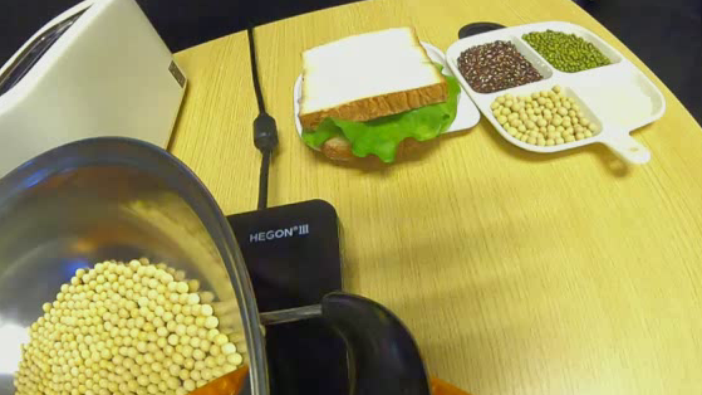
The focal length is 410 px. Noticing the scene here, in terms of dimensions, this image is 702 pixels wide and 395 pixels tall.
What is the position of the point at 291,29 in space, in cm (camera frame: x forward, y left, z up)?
(45.8, 7.0, 23.5)

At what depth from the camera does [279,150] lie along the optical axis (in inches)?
12.74

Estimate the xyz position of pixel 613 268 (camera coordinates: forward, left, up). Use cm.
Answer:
(19.9, -15.5, -4.7)

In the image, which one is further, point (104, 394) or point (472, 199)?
point (472, 199)

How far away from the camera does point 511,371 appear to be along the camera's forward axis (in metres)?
0.182

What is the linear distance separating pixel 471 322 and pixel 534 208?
0.298 feet

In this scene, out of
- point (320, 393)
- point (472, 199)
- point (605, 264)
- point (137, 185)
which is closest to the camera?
point (320, 393)

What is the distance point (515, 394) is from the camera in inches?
6.81

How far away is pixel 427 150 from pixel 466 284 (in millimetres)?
116

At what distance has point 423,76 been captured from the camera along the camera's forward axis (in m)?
0.260

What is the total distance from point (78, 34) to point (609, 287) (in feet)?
1.365

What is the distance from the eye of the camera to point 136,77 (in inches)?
12.60

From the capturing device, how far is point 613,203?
223 millimetres

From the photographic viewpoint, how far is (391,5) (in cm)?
44.4

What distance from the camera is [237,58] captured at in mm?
446

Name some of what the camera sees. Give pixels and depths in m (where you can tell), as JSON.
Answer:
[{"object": "cord", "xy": [264, 121]}, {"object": "sandwich plate", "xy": [376, 93], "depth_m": 0.258}, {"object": "cooktop", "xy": [293, 250], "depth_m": 0.202}, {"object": "pot", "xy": [55, 227], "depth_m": 0.196}, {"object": "divided bean dish", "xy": [558, 87], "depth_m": 0.268}]

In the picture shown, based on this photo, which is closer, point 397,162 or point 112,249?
point 112,249

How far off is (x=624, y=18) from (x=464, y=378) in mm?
786
